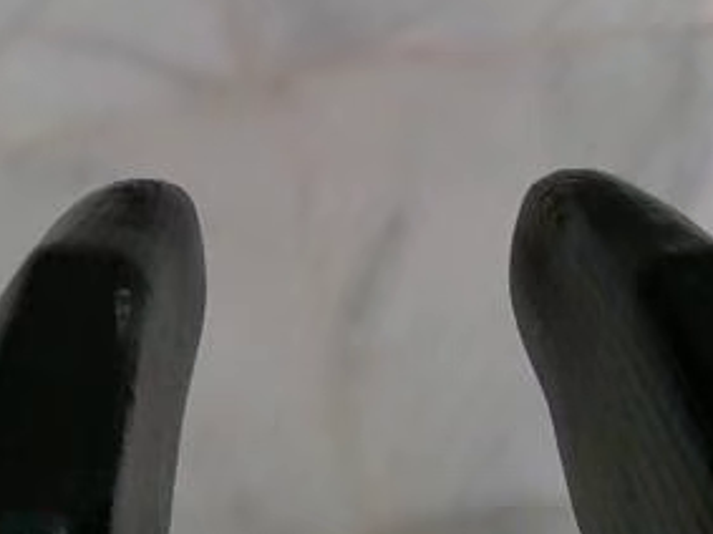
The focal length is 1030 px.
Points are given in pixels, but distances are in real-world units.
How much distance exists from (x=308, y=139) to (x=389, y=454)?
231 millimetres

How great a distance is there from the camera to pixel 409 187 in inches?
29.34

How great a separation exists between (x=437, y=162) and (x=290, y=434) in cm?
22.2

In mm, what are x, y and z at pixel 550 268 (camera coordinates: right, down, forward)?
(18, 0, 95)

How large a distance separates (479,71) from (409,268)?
0.167 metres

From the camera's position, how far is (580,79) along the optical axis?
2.552 ft

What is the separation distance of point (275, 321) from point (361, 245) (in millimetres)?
81

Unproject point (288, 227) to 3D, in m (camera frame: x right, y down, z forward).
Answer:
(-0.048, -0.028, 0.728)

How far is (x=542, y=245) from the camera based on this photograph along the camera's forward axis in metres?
0.097

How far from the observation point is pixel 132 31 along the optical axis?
2.502ft

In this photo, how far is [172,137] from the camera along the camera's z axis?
747 mm

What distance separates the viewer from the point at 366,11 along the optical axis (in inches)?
30.60

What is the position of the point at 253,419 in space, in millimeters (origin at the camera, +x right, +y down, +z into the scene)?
(-69, 100, 689)

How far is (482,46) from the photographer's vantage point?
0.779 m

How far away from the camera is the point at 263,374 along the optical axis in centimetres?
69.5

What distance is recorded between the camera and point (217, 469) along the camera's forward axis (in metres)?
0.681

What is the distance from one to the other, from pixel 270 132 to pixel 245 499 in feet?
0.853

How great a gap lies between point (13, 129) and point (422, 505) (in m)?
0.398
